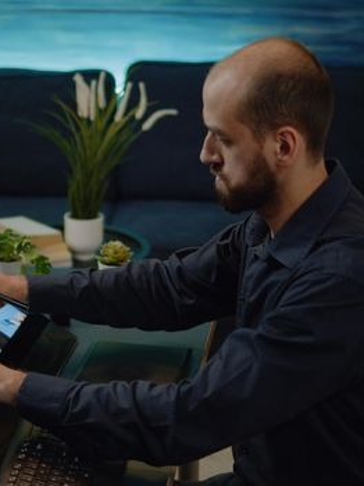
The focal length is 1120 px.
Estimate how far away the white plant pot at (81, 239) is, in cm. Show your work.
Edges: (83, 219), (83, 261)
True size ≈ 11.1 cm
Size in the image = 261 − 219 = 42 px
Depth = focal length × true size ÷ size in the image = 1120 × 11.1 ÷ 42 = 296.0 cm
